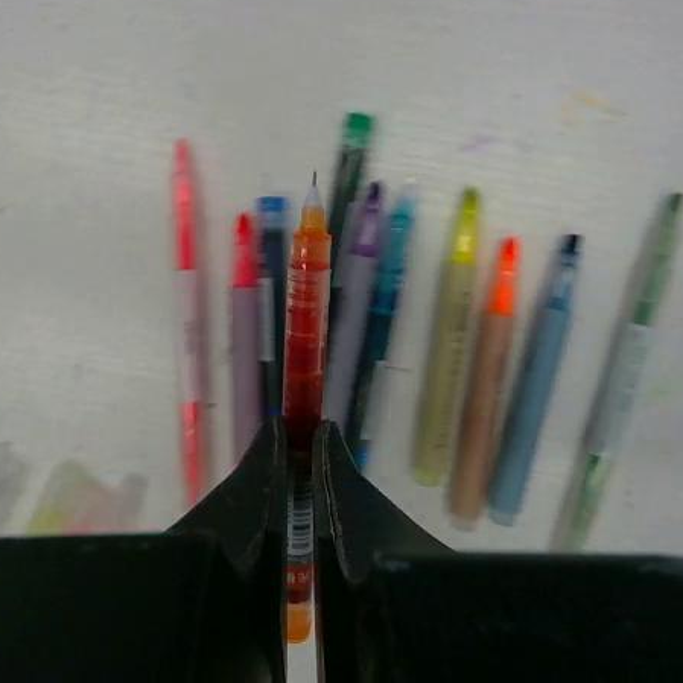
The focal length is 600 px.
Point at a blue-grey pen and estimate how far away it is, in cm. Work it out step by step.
Location: (528, 408)
Edge pixels: (498, 523), (575, 235)
Size in the image = sqrt((575 - 498)**2 + (523 - 235)**2) = 298 px
Real size ~ 10.6 cm
Depth = focal length * real size / size in the image = 600 * 10.6 / 298 = 21.3 cm
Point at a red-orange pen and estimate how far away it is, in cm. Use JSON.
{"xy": [309, 271], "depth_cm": 13.6}
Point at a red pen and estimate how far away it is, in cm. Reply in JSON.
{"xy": [183, 180], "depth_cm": 21.1}
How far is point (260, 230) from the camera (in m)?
0.21
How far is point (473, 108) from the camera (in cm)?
20.1
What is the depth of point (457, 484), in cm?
21.5
